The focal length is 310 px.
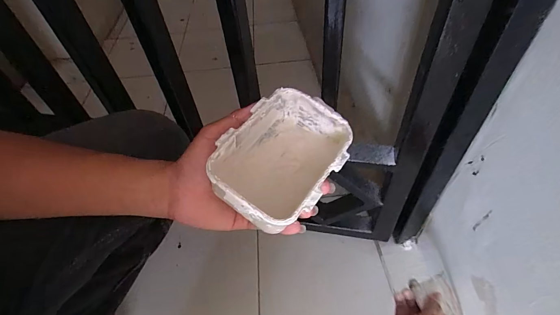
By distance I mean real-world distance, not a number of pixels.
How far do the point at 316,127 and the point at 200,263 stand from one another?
19.07 inches

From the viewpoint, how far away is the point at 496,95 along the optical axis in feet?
1.166

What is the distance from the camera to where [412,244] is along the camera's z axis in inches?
25.42

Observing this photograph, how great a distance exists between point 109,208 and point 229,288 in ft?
1.391

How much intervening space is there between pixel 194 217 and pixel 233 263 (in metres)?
0.413

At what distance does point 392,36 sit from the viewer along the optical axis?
76.9 centimetres

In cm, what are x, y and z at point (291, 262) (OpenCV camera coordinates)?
(2.6, 23.2, 68.7)

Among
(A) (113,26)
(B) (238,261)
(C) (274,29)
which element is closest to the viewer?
(B) (238,261)

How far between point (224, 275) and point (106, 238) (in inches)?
14.43

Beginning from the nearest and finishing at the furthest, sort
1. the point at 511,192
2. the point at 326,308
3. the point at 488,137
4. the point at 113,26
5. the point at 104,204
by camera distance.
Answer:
the point at 104,204 → the point at 488,137 → the point at 511,192 → the point at 326,308 → the point at 113,26

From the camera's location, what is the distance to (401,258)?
2.108 feet

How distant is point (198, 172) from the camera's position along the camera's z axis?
30.5 centimetres

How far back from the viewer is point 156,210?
31.3 cm

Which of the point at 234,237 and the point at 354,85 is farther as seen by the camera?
the point at 354,85

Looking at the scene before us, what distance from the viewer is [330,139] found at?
352 millimetres

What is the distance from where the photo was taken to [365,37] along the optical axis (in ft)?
2.699

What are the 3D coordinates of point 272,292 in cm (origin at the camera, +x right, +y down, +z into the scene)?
(-1.6, 28.3, 65.2)

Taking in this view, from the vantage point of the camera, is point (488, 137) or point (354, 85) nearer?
point (488, 137)

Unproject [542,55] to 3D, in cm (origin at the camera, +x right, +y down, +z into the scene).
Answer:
(26.3, -10.2, 31.3)

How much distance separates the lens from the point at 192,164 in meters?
0.304

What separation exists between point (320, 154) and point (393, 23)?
0.564m

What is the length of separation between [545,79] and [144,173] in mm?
427

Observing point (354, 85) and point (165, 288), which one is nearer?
point (165, 288)
